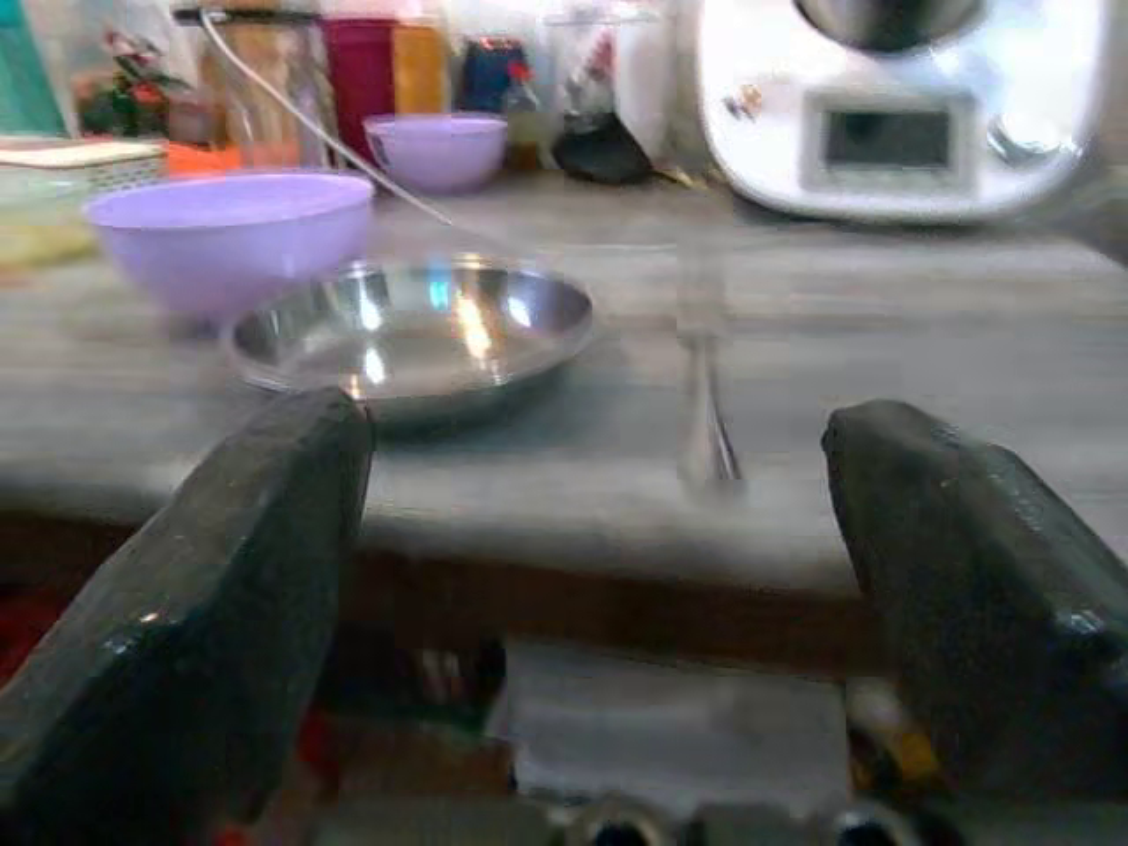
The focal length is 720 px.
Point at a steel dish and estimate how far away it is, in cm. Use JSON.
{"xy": [429, 342], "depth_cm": 33.3}
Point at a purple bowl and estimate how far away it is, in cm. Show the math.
Pixel: (214, 245)
Edges: (115, 262), (366, 228)
Size in pixels = √((366 − 115)² + (262 − 228)²) = 253 px
Actual size ≈ 12.1 cm
Distance = focal length × actual size / size in pixels = 720 × 12.1 / 253 = 34.4 cm
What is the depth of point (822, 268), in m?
0.456
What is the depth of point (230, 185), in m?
0.424
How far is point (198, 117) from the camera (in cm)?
79.1
